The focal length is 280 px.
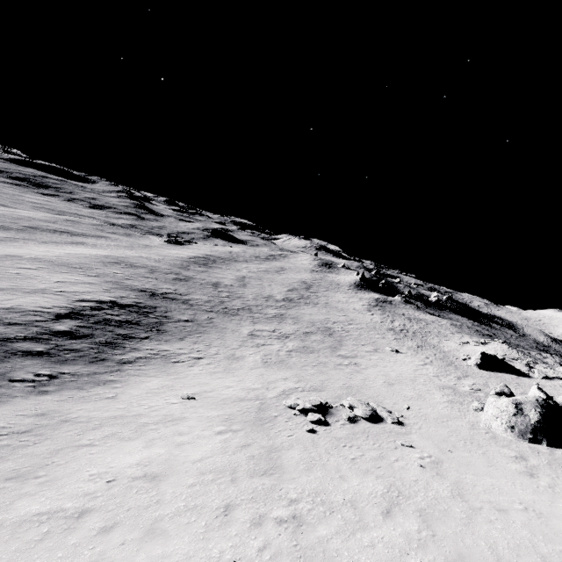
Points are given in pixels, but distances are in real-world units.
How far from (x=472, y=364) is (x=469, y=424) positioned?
22.9 meters

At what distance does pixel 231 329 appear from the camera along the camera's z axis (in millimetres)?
36156

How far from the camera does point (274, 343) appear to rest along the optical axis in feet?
113

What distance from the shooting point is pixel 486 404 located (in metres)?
18.4

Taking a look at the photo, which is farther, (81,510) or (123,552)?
(81,510)

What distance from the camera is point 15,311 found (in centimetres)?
2230

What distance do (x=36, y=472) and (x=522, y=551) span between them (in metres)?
15.5

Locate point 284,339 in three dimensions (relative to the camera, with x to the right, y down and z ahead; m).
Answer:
(0.41, 7.80, 37.53)

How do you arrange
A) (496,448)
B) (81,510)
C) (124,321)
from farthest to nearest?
(124,321)
(496,448)
(81,510)

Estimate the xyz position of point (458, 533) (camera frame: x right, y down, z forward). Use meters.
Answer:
(5.38, 7.64, 8.51)

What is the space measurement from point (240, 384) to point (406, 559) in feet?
48.7

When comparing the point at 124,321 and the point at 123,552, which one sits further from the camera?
the point at 124,321

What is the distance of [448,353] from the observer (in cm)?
4159

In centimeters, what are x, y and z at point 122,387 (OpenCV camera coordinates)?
(-980, 660, 1738)

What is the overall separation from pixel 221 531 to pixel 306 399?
11643mm

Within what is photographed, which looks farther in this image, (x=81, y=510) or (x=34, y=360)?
(x=34, y=360)

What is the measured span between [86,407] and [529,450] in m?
23.0

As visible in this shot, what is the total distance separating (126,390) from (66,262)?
36.8m

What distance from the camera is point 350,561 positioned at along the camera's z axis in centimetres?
734

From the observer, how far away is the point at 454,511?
9453 mm

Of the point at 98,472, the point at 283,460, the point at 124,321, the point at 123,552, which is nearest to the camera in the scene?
the point at 123,552

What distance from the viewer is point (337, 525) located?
853 cm

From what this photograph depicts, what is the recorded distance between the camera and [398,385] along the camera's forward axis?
24812 mm
